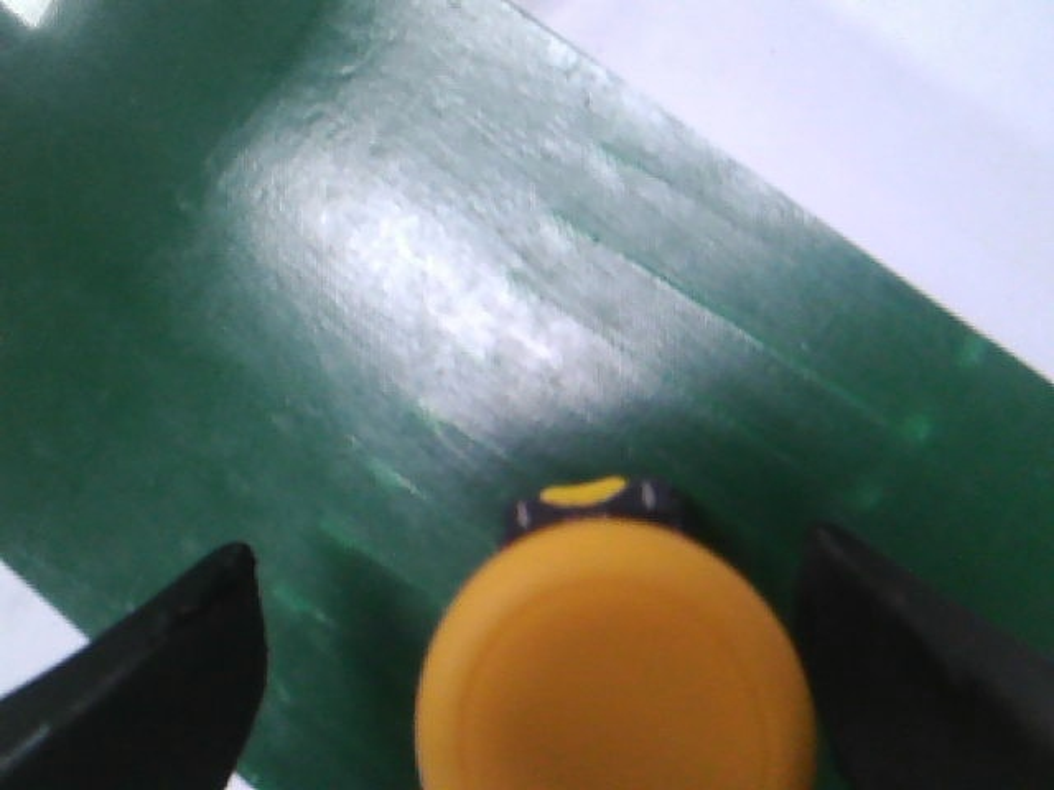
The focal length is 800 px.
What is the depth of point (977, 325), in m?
0.21
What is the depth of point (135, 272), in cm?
16.6
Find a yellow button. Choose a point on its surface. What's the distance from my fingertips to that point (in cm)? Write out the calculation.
Where the fingertips would meet: at (537, 596), depth ≈ 11.7 cm
Yellow button: at (605, 657), depth ≈ 9.2 cm
Forward = object depth - fingertip depth = 9.2 - 11.7 = -2.5 cm
Right of the fingertips ≈ 0.8 cm
Down from the fingertips ≈ 0.0 cm
Distance = √(forward² + right² + down²) = √((-2.5)² + 0.8² + 0.0²) = 2.6 cm
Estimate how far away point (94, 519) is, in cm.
16.3
